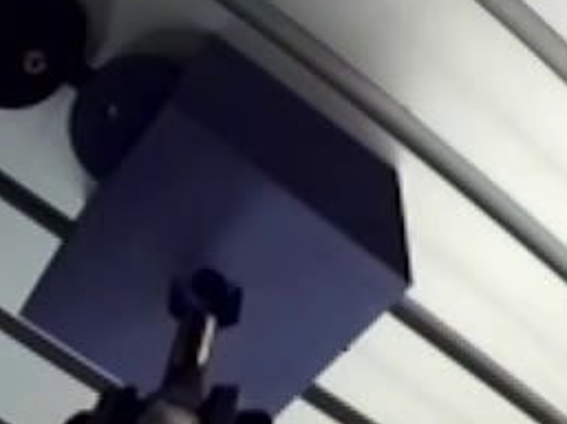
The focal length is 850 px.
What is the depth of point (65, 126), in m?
0.260
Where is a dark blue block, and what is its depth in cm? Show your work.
Pixel: (248, 193)
Opposite edges: (115, 173), (350, 344)
Size in pixels = sqrt((350 - 115)^2 + (344 - 173)^2) = 291 px
Real size ≈ 7.3 cm
Distance = focal length * real size / size in pixels = 850 * 7.3 / 291 = 21.3 cm
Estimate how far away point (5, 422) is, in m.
0.339
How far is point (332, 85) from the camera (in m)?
0.255
